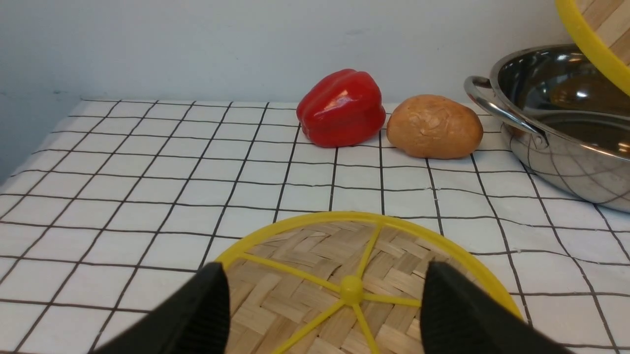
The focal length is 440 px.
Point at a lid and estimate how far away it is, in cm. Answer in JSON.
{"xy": [327, 269], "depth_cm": 32.4}
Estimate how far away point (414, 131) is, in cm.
43.8
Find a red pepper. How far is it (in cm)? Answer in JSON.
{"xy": [340, 107], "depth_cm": 45.2}
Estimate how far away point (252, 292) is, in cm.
30.9
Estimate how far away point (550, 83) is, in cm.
51.1
